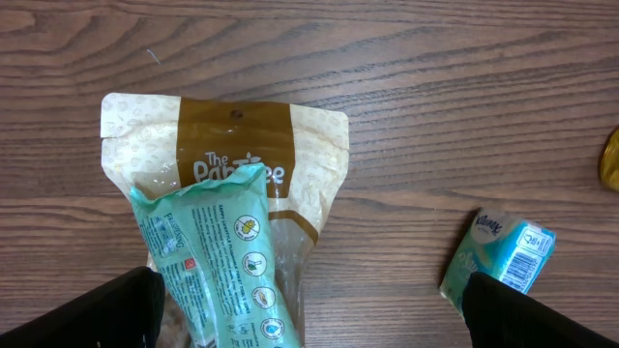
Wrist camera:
Input: How big is the sideways gap from the hand to the barcode at (523,264), and which way? [meters]
Output: 0.131 m to the right
Input: What is the lateral distance, with direction, from the gripper tips to the teal pack at (506,247)? [meters]
Output: 0.122 m to the right
Input: Is the green packet at (205,226) to the gripper's left or to its right?
Output: Left
Input: gripper pushed 0.14 m where it points... still short of the barcode at (523,264)? Reply YES or NO.
Output: NO
Input: How far ahead of the fingertips, along the gripper's axis, is the green packet at (205,226)? [meters]
Output: About 0.060 m
Input: Along the approach direction, how far must the gripper still advance to reach the teal pack at (506,247)? [meters]
Output: About 0.084 m
